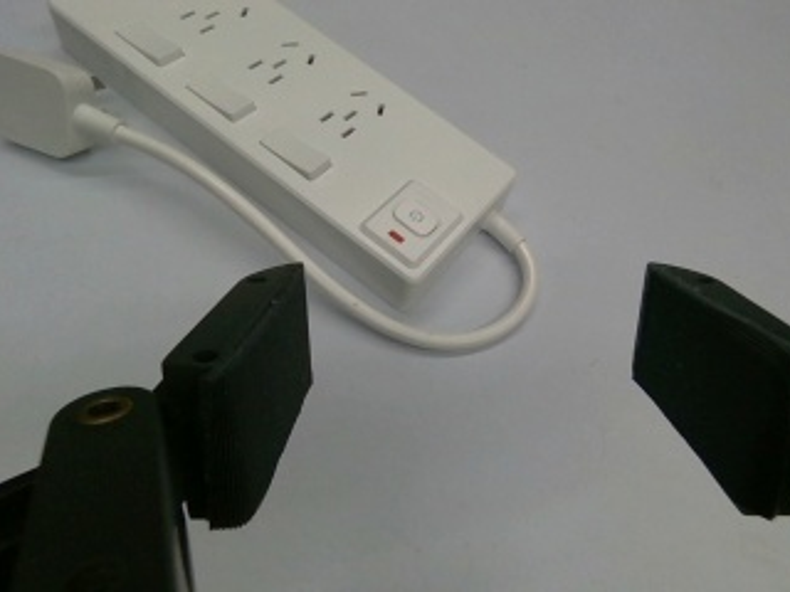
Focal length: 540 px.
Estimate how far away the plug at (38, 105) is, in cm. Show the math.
Physical size: about 3.6 cm
Endpoints: (38, 57), (38, 149)
Size in the image = 149 - 57 = 92 px
Depth = focal length * physical size / size in the image = 540 * 3.6 / 92 = 21.1 cm
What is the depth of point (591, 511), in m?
0.206
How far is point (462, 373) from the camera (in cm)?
22.2
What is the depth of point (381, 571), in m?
0.179
